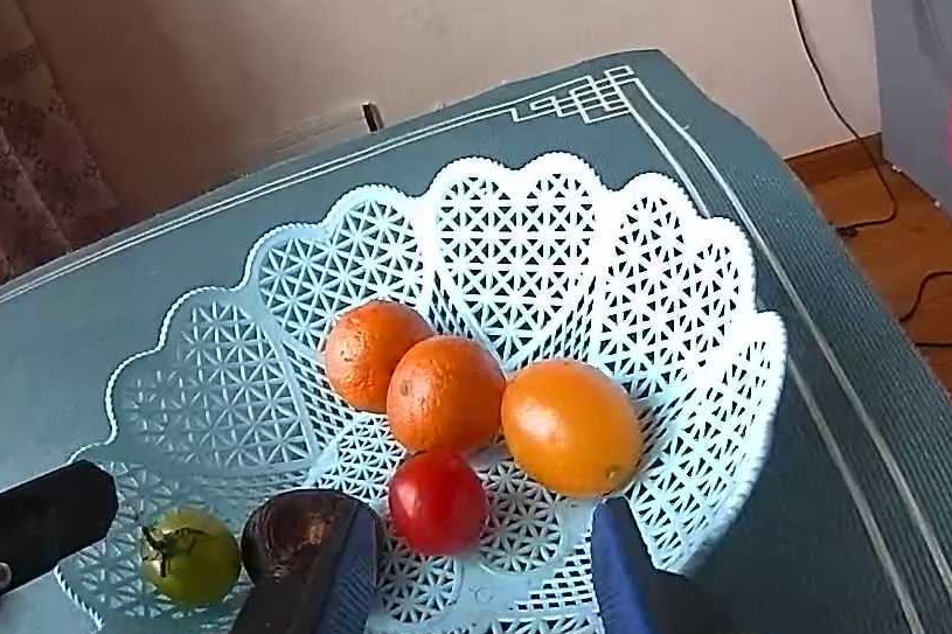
- Which of the big orange near (570, 422) or the green tomato near (187, 554) sits with a smaller gap to the image's upper border?
- the big orange
- If a detector's box for the green tomato near (187, 554) landed squarely on the small red tomato near (433, 495), is the box displaced to the left or right of where it belongs?
- right
